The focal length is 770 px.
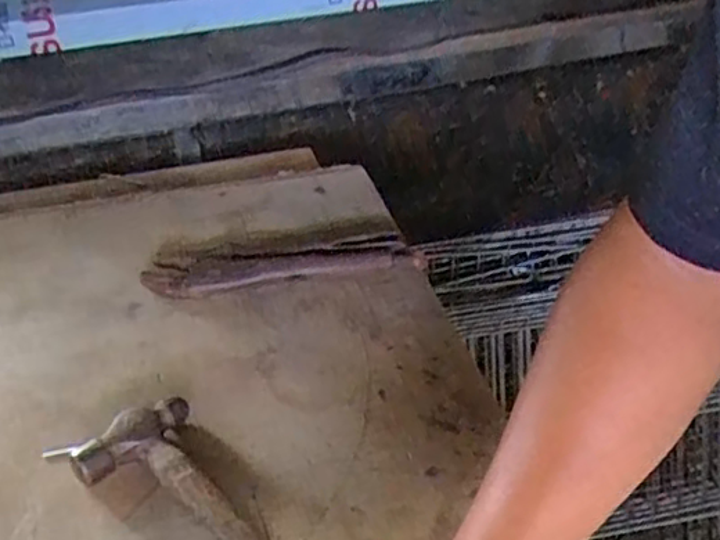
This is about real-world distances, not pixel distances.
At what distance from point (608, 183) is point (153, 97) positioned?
27.39 inches

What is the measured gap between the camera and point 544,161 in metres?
1.12

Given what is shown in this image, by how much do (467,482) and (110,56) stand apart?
65.3cm

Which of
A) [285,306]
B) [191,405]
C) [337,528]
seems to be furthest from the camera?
[285,306]

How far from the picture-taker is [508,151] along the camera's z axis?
1085mm

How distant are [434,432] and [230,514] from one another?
0.15m

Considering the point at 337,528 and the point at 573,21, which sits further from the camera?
the point at 573,21

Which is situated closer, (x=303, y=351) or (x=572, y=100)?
(x=303, y=351)

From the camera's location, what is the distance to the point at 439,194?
1082 millimetres

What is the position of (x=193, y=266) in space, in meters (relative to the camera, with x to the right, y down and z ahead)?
(-0.139, -0.003, 0.642)

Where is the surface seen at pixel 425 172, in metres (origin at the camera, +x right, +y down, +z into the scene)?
(0.089, -0.132, 1.051)

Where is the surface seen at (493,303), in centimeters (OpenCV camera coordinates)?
(18.1, 4.6, 104.7)

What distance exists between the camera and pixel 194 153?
2.932 ft

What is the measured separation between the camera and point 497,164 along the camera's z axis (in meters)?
1.09

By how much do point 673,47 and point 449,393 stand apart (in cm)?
72.5

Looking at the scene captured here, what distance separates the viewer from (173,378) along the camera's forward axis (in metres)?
0.56

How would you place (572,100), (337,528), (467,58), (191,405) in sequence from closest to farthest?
(337,528)
(191,405)
(467,58)
(572,100)

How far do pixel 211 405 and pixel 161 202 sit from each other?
273 millimetres

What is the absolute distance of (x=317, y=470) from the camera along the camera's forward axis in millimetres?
496

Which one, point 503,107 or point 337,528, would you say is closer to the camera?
point 337,528

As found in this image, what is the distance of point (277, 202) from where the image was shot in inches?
29.04

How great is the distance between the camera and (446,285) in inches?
42.87
